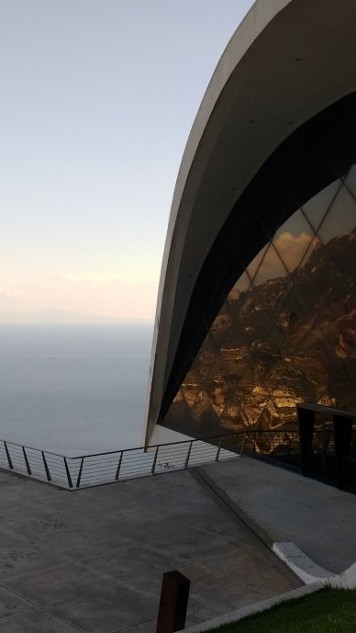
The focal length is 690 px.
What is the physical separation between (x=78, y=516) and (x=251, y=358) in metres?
8.05

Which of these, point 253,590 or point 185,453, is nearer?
point 253,590

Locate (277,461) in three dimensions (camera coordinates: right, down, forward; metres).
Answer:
(2.57, 3.74, 17.59)

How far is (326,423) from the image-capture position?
16.0 metres

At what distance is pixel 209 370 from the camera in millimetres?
20971

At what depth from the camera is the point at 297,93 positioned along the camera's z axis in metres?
16.9

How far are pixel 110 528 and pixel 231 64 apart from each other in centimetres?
1066

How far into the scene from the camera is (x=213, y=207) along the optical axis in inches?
808

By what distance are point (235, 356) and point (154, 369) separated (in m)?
3.65

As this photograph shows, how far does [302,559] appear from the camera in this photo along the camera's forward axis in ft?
32.7

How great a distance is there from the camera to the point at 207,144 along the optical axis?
18.3m

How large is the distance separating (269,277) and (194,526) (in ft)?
27.4

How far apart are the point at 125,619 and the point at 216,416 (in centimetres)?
1235

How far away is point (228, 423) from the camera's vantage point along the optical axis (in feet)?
65.3

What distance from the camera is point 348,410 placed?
15.2 meters

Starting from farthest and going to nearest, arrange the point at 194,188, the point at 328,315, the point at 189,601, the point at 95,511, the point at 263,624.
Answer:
1. the point at 194,188
2. the point at 328,315
3. the point at 95,511
4. the point at 189,601
5. the point at 263,624

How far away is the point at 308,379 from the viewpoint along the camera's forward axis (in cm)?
1677

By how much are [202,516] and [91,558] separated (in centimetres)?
279

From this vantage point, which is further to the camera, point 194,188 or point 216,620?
point 194,188

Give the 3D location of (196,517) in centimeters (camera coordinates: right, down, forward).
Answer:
(35, 368, 1248)

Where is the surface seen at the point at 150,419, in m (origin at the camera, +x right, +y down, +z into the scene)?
(-0.95, 3.48, 23.20)

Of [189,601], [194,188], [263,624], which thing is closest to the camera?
[263,624]

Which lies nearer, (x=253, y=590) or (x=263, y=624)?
(x=263, y=624)
